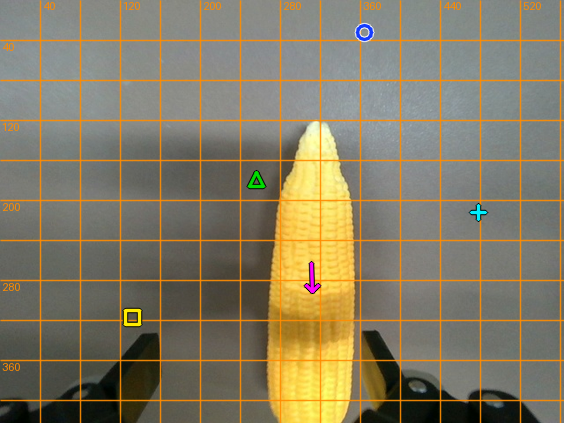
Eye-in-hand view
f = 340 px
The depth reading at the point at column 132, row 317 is 229 millimeters.
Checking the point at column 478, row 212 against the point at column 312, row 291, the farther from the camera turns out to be the point at column 478, row 212.
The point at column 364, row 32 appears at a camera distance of 184 millimeters.
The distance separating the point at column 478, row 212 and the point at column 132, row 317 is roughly 230 millimeters.
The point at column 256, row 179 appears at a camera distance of 204 millimeters.
